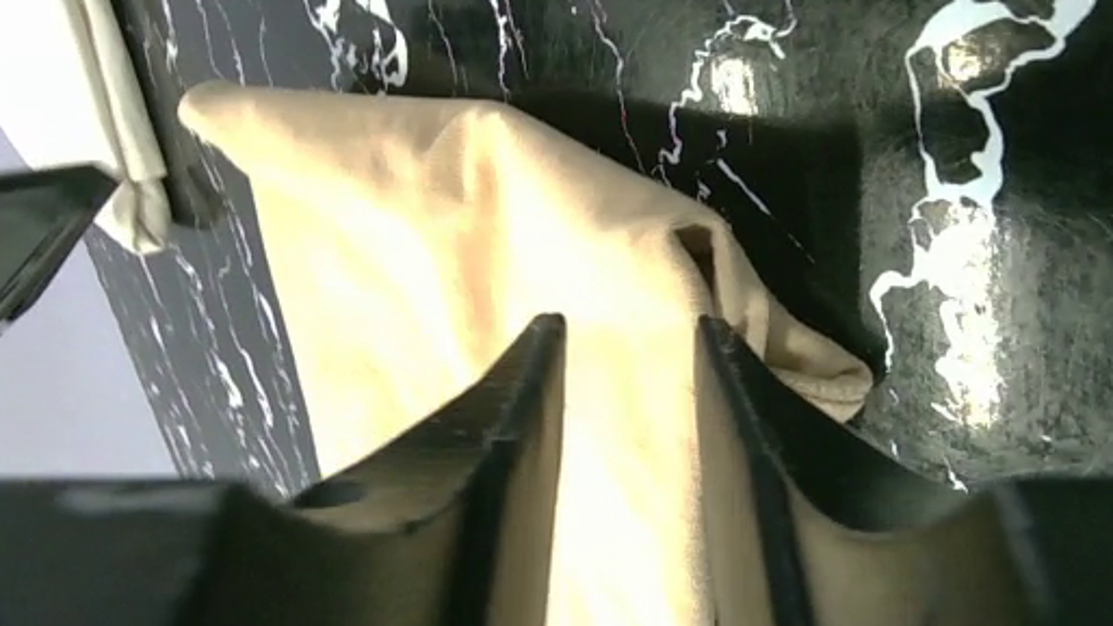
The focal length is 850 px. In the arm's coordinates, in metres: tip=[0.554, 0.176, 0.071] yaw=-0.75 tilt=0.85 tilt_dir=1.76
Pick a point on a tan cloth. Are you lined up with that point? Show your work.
Tan cloth: at (429, 224)
Going straight down, the gripper lands at: (737, 270)
Gap right in the picture ≈ -0.100 m
Gap up in the picture ≈ -0.017 m (measured in the arm's xy plane; from this camera angle, the point appears above the landing spot)
Picture right, in the arm's axes = (cos(yaw), sin(yaw)) = (cos(-0.75), sin(-0.75)) = (0.732, -0.682)
Picture up, in the arm's axes = (-sin(yaw), cos(yaw)) = (0.682, 0.732)
Move = gap right × picture right + gap up × picture up = -0.100 × (0.732, -0.682) + (-0.017) × (0.682, 0.732) = (-0.085, 0.056) m
New position = tip + move = (0.554, 0.176) + (-0.085, 0.056) = (0.469, 0.232) m
Length of the move = √((-0.085)² + 0.056²) = 0.102 m
Lined up (within 0.02 m)? 0.102 ≥ 0.02, so no
